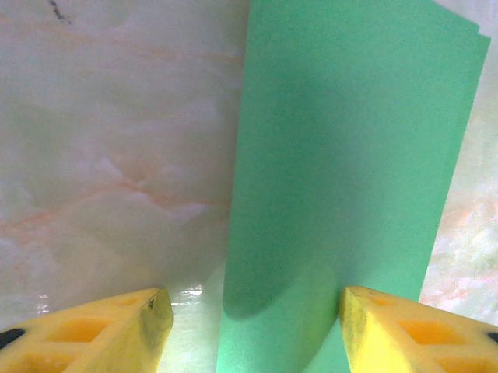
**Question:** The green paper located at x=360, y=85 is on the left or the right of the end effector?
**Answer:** right

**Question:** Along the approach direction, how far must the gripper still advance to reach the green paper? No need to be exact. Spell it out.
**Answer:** three centimetres

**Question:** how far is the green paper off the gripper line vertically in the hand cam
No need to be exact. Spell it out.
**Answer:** up: five centimetres

